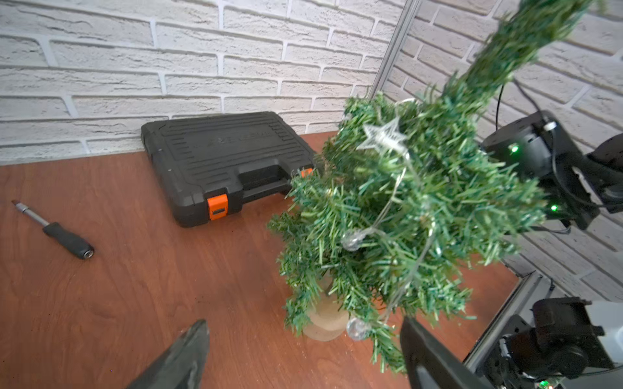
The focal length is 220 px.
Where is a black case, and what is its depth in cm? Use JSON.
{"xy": [237, 156], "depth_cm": 48.3}
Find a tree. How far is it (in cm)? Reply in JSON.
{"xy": [457, 200], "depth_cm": 15.1}
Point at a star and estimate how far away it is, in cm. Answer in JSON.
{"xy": [384, 139], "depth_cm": 15.1}
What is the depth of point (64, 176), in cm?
44.0
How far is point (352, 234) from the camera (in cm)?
16.9
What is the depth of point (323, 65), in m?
0.70
